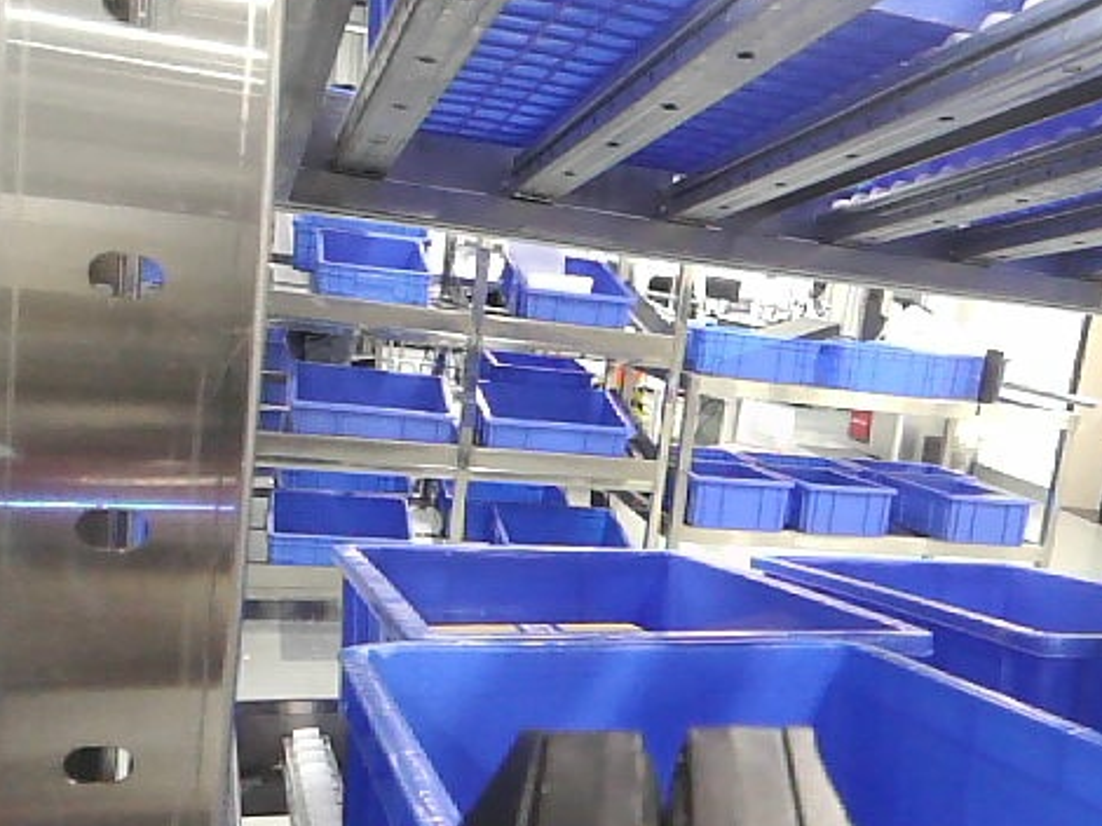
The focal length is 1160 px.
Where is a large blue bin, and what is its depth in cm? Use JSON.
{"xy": [556, 592], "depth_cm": 103.5}
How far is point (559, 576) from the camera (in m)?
1.039
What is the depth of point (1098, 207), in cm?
94.9
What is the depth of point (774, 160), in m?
0.869
